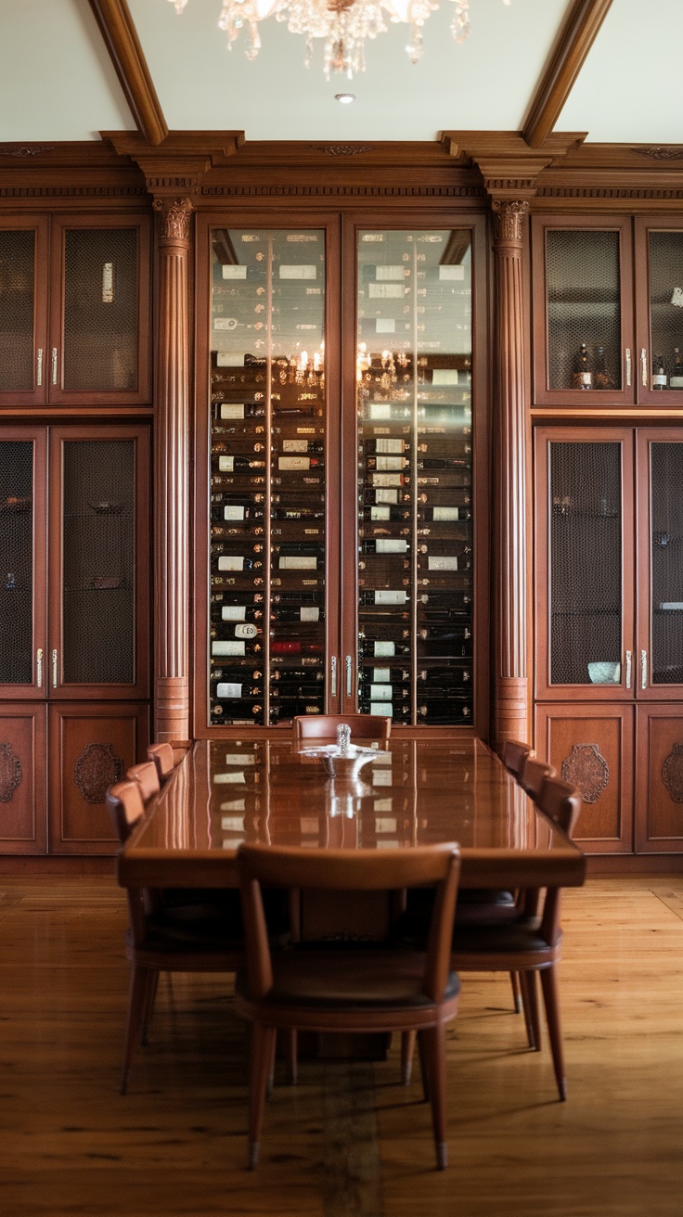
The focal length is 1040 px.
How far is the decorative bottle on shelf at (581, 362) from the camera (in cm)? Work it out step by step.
Edges: (582, 341), (582, 390)
Physical span ≈ 23.4 cm
Span in pixels = 390 − 341 = 49 px
Depth = focal length × physical span / span in pixels = 1040 × 23.4 / 49 = 496.7 cm
